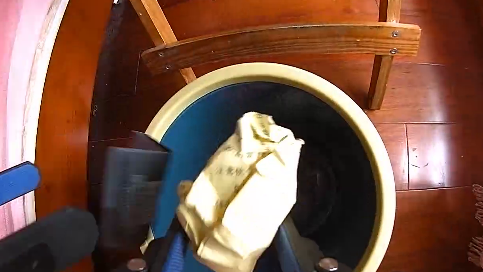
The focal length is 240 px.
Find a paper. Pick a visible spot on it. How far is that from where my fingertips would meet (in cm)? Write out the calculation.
Where the fingertips would meet: at (233, 221), depth ≈ 12.9 cm
Paper: at (231, 212), depth ≈ 9.5 cm
Ahead = object depth - fingertip depth = 9.5 - 12.9 = -3.4 cm
Right of the fingertips ≈ -0.1 cm
Down from the fingertips ≈ -1.4 cm
Total distance = sqrt(ahead^2 + right^2 + down^2) = sqrt((-3.4)^2 + (-0.1)^2 + (-1.4)^2) = 3.7 cm
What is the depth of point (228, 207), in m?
0.097
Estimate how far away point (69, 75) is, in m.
0.353
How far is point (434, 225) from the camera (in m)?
0.323
